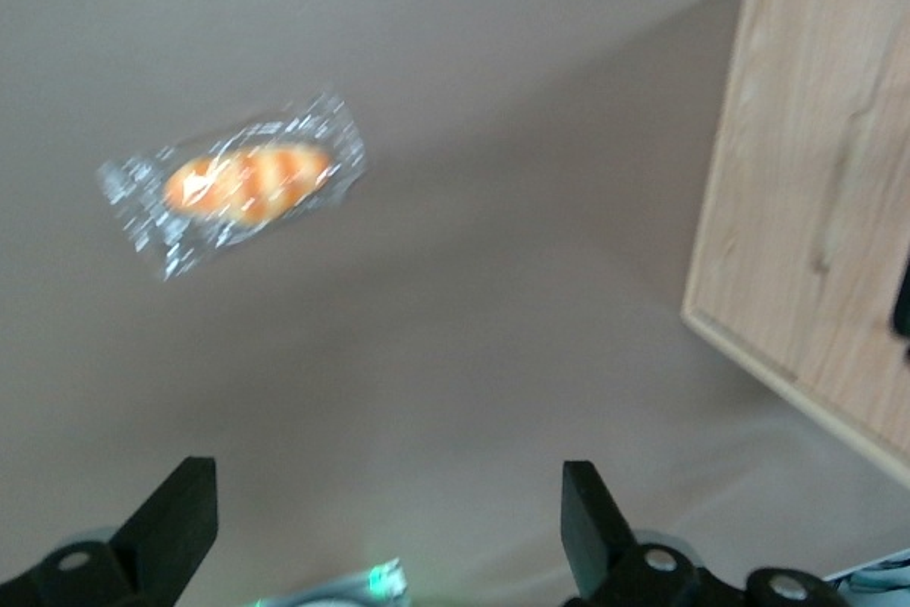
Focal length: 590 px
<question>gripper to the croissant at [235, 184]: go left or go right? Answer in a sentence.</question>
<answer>Compared with the jaws, the croissant at [235, 184] is off to the left.</answer>
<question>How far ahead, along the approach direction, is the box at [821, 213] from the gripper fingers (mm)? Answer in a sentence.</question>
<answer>The approach depth from the fingertips to the box at [821, 213] is about 296 millimeters.</answer>
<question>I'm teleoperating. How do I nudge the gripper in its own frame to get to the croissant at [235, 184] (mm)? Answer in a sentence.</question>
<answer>In the gripper's own frame, the offset from the fingertips to the croissant at [235, 184] is 140 millimeters to the left, 54 millimeters up and 319 millimeters forward.</answer>
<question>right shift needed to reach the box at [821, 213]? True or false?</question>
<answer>true</answer>
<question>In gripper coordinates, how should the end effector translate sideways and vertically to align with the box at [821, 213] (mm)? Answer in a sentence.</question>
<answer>To center the box at [821, 213] on the tool axis, the gripper moves 317 millimeters to the right and 33 millimeters up.</answer>
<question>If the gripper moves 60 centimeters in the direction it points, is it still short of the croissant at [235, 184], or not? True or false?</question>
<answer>false</answer>
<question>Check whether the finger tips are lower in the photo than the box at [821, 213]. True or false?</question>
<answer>True.</answer>
